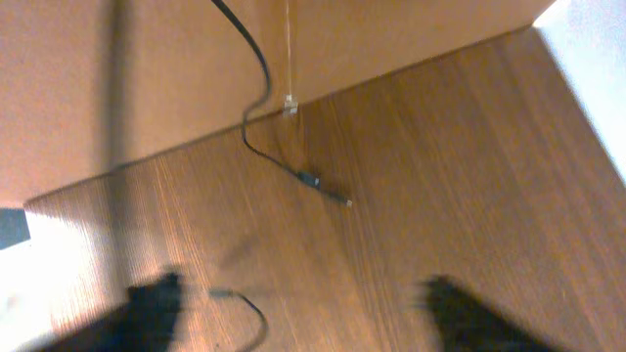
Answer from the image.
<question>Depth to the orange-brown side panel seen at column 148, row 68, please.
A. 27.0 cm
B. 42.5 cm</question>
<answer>A</answer>
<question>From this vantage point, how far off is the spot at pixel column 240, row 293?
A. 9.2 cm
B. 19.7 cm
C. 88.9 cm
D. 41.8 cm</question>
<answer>D</answer>
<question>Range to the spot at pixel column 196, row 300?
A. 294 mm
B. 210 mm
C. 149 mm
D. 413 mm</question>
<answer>D</answer>
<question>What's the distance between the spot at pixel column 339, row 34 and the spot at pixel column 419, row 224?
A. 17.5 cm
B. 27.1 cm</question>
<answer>B</answer>
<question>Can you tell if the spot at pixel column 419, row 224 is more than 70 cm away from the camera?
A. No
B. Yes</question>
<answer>A</answer>
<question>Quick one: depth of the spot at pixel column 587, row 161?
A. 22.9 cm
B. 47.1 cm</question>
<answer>B</answer>
